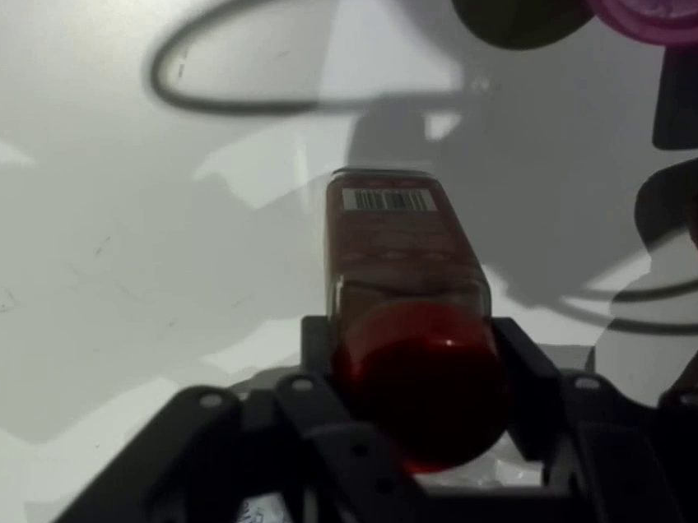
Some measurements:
Operator: Estimate how far from the lens the red-capped bottle near x=396, y=252 is. (Unit: cm) Digits only.
Robot: 17
Operator: Estimate how far from the lens the barcode near x=388, y=200 is. (Unit: cm) Digits only.
Robot: 20
Operator: Estimate how far from the lens point x=575, y=343 is. (Unit: cm) Digits only.
Robot: 27
Operator: Estimate how far from the lens point x=44, y=352 is. (Unit: cm) Digits only.
Robot: 27
